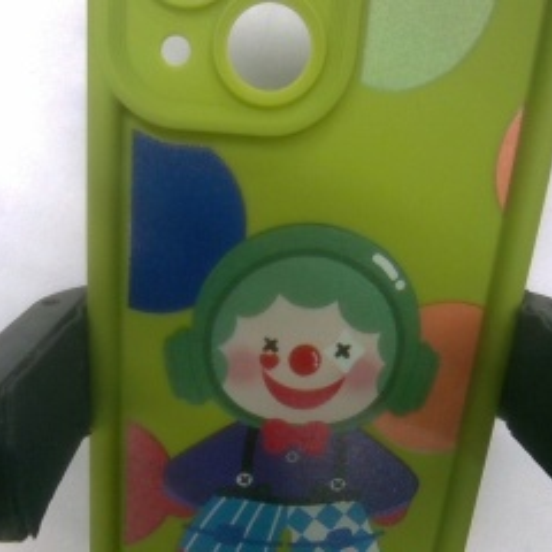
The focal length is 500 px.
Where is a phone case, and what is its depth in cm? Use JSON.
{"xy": [327, 132], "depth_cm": 7.2}
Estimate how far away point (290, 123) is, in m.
0.070
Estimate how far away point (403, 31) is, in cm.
6.9
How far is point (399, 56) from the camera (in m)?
0.069
